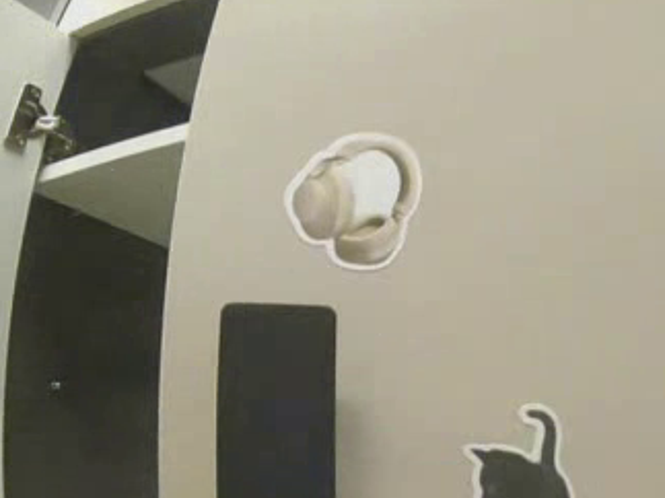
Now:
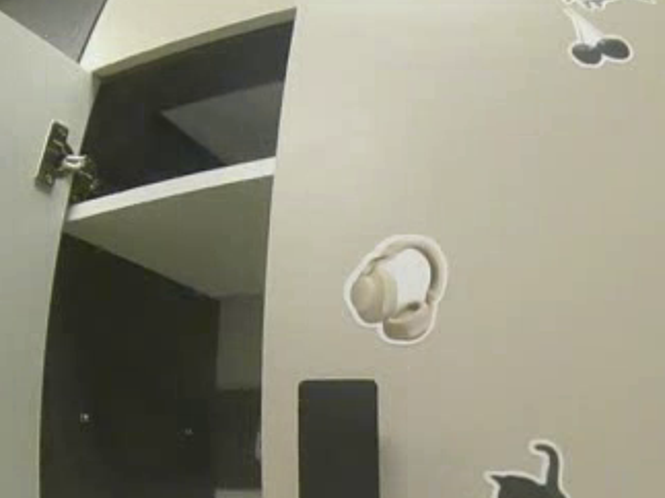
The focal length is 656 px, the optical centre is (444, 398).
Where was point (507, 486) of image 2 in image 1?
[492, 464]
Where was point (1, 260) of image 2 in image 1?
out of view
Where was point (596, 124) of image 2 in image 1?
[589, 59]
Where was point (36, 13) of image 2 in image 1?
out of view
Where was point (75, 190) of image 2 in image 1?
[48, 151]
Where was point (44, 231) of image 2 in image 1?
[13, 193]
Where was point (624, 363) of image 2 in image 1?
[619, 320]
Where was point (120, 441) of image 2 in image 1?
[95, 412]
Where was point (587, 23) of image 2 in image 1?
out of view
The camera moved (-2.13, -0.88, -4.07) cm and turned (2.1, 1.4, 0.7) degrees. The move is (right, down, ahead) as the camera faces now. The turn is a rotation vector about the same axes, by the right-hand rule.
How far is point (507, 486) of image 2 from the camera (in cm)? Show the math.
In image 1: (492, 464)
Lens distortion: too large to triangulate
Depth by eye ≈ 29.7 cm
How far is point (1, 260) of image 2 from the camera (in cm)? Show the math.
In image 1: out of view, so can't triangulate
Depth by eye ≈ 39.8 cm
